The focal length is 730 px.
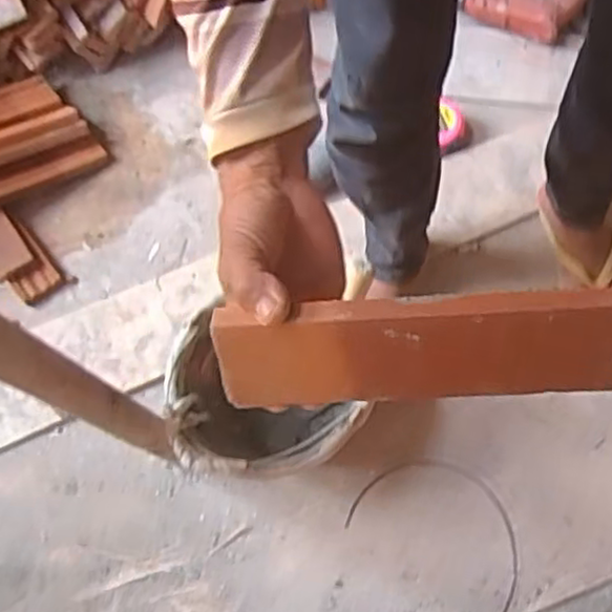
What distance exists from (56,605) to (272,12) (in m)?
0.808

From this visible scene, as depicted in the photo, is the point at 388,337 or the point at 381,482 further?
the point at 381,482

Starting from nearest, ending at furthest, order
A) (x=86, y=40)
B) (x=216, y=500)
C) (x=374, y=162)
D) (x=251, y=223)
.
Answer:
1. (x=251, y=223)
2. (x=374, y=162)
3. (x=216, y=500)
4. (x=86, y=40)

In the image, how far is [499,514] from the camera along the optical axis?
934 mm

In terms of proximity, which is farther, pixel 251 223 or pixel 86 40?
pixel 86 40

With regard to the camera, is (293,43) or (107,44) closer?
(293,43)

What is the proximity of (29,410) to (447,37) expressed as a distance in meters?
0.759

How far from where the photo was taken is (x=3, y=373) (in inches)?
22.57

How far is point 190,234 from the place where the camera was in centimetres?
116.7

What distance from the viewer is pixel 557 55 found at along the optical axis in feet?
3.993

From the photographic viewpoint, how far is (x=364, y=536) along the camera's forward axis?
94.7 centimetres

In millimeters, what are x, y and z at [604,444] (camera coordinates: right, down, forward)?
(417, 194, 954)

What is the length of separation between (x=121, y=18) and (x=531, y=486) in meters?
0.956

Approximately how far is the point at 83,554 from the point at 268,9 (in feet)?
2.563

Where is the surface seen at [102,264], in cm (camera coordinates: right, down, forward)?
(-29.9, -6.0, 116.7)

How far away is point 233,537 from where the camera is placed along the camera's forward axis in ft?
3.180

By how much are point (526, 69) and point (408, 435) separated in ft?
2.182

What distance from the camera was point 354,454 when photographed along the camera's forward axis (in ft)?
3.267

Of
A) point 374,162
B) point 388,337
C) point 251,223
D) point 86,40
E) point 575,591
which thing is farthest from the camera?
point 86,40

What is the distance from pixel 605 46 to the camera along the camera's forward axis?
72.3 centimetres

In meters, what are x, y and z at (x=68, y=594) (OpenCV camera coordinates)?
(-0.295, 0.370, 0.964)

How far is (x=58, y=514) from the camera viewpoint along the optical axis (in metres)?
1.016

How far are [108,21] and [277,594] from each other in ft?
2.975
